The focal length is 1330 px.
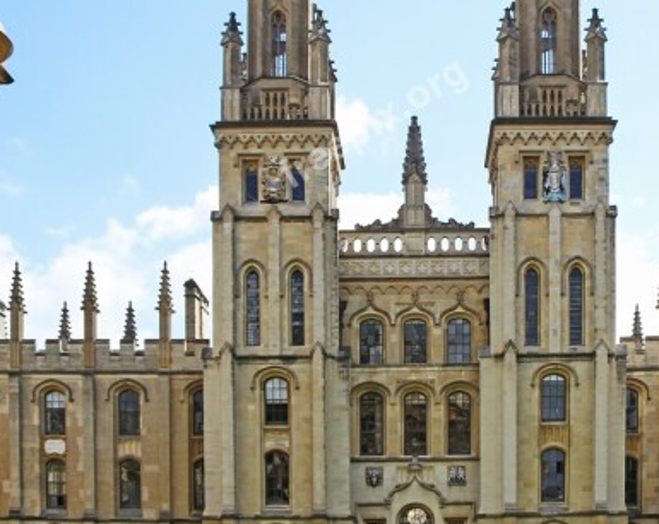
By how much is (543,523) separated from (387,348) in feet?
31.7

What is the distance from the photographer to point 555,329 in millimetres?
54347

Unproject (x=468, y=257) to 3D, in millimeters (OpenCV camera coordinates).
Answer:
(5953, -180, 56923)

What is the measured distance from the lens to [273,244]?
5549 centimetres

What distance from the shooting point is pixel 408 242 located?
191 feet

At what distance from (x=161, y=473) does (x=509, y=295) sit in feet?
58.8

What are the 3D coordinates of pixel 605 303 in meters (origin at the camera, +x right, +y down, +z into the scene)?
(11.30, 1.73, 54.15)

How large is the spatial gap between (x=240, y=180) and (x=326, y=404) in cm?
999

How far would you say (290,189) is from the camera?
183ft

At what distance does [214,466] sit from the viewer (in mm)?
56056

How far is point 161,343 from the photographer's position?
200 feet

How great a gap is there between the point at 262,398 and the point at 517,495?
11.2m

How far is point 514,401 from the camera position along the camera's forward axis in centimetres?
5414

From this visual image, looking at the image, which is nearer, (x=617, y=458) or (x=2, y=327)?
(x=617, y=458)

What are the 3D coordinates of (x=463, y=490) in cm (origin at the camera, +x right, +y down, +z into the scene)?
(555, 944, 5548)

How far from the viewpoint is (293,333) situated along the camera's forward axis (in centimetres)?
5588

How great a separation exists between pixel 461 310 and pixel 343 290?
5.15 metres

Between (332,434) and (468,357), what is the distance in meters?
6.62

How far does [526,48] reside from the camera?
185 feet
